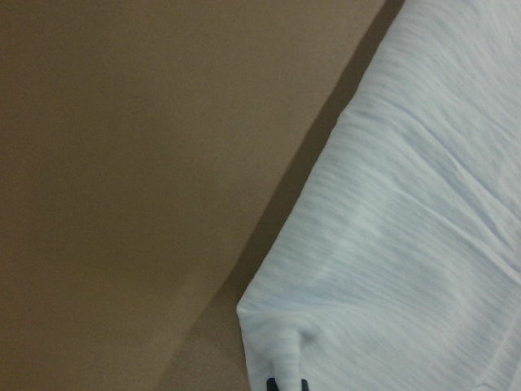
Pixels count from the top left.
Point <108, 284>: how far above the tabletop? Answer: about 0.0 cm
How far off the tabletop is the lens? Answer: about 16.0 cm
